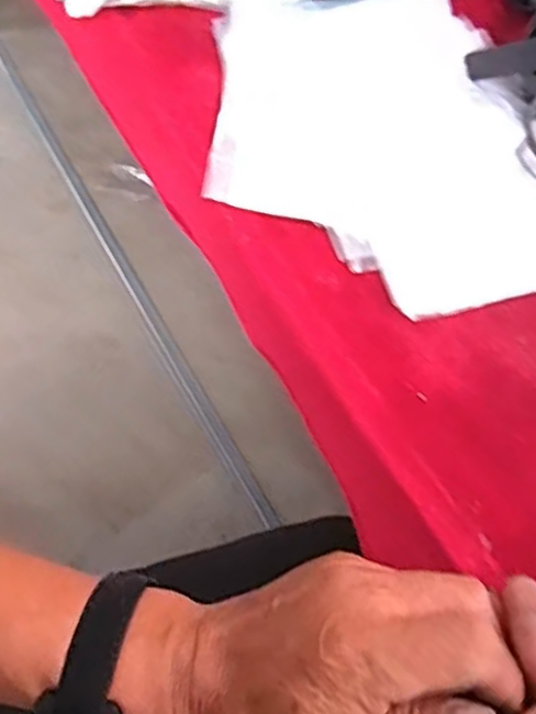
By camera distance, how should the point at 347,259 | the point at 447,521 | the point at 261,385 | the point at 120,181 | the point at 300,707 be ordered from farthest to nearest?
the point at 120,181
the point at 261,385
the point at 347,259
the point at 447,521
the point at 300,707

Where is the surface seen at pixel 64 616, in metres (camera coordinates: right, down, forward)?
(-0.088, 0.110, 0.322)

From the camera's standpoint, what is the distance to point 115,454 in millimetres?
1056

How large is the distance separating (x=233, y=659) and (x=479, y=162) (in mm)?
332

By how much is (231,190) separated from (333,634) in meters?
0.263

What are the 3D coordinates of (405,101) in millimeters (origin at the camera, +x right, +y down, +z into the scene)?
(94, -174, 477)

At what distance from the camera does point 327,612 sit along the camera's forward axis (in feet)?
0.966

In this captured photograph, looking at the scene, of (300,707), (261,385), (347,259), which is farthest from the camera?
(261,385)

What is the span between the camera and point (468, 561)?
0.386 metres

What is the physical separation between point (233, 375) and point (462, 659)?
2.786 ft

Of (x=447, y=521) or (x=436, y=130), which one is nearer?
(x=447, y=521)

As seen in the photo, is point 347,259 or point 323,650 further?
point 347,259

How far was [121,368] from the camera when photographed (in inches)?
41.85

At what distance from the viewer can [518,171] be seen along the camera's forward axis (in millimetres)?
469

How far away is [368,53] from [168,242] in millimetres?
741

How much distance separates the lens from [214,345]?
1.126m

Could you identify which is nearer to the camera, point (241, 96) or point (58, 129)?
point (241, 96)

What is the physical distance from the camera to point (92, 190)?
1204 millimetres

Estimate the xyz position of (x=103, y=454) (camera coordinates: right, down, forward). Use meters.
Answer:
(-0.238, 0.137, 1.055)

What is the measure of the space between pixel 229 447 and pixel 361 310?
0.679m

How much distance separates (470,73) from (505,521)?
0.293 metres

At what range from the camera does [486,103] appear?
479mm

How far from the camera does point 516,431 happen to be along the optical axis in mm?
415
